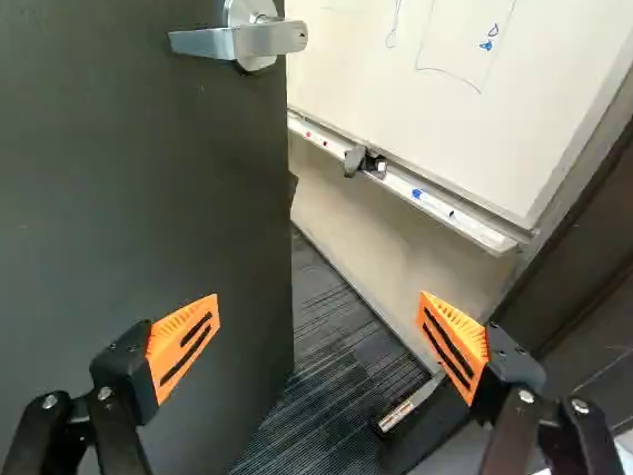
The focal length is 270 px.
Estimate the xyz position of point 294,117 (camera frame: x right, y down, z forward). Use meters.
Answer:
(-0.097, -0.516, 1.135)

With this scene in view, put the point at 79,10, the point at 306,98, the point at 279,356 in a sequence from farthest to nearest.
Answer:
the point at 306,98 → the point at 279,356 → the point at 79,10

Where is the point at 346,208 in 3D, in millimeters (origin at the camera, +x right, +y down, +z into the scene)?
(140, -137, 1247)

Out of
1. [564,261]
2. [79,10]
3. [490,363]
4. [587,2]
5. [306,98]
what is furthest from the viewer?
[306,98]

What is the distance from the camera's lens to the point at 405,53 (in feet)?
2.009

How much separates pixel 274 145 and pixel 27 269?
1.027 ft

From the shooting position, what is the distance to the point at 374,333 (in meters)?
1.108

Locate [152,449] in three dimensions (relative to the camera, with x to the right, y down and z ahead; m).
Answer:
(-0.258, 0.335, 0.402)

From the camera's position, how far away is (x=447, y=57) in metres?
0.537

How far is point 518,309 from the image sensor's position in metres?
0.272

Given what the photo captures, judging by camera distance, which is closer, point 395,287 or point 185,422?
point 185,422

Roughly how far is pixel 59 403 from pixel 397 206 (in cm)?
96.4

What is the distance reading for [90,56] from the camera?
7.33 inches

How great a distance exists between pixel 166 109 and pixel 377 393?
1.016m

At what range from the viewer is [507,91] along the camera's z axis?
469 millimetres

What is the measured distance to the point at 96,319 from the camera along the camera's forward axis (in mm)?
257

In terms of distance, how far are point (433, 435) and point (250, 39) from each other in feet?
2.058

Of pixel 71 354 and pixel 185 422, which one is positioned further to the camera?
pixel 185 422

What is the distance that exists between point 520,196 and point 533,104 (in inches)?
6.33

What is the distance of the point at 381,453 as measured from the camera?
0.787 metres

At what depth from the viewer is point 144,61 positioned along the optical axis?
0.719 ft

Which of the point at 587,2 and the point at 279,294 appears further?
the point at 279,294

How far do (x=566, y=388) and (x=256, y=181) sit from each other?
0.429 m
